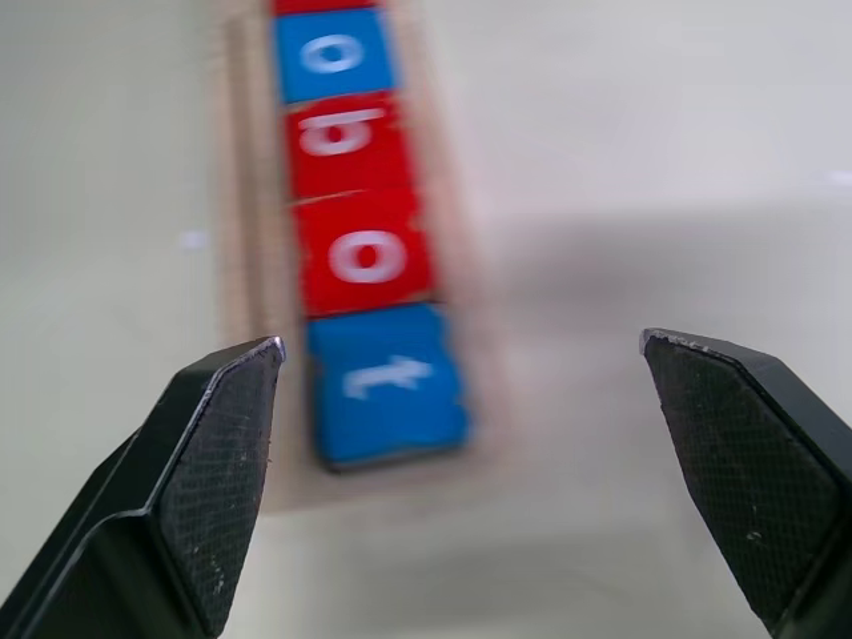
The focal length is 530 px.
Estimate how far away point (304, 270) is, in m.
0.124
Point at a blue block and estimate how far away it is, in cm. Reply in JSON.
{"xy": [333, 52], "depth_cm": 14.5}
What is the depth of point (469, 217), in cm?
14.5
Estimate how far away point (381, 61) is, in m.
0.145
